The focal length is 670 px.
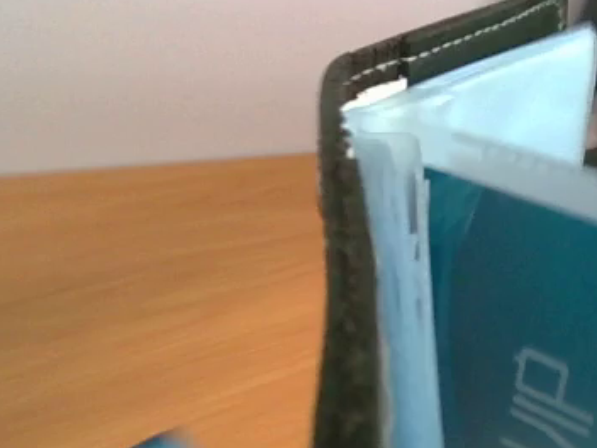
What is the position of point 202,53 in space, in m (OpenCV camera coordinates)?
(-0.094, -0.171, 0.696)

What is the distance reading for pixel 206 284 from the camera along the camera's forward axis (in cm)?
61.2

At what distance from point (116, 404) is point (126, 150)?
0.316 m

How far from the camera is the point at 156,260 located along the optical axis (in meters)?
0.620

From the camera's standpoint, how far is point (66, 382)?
490 mm

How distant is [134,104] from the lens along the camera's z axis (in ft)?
2.271

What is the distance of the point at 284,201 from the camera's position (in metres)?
0.762

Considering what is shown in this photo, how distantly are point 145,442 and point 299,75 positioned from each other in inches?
18.28

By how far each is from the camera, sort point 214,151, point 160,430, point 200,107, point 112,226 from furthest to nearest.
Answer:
point 214,151
point 200,107
point 112,226
point 160,430

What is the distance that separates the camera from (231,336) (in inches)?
22.42

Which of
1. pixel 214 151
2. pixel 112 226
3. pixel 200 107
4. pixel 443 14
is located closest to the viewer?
pixel 112 226

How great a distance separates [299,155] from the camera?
854mm

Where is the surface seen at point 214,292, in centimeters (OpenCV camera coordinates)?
(-7.3, 6.2, 60.7)

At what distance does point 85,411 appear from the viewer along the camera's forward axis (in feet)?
1.559

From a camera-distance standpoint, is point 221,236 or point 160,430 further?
point 221,236

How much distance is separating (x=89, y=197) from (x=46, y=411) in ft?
0.824

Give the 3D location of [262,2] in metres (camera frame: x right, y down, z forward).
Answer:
(-0.035, -0.224, 0.694)

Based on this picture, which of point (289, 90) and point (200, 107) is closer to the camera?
point (200, 107)

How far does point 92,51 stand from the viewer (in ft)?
2.080

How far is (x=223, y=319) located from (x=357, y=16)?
0.397 m

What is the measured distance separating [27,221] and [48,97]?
0.116 metres

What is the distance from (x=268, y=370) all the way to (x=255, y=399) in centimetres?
3.4

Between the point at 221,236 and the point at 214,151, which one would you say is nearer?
the point at 221,236
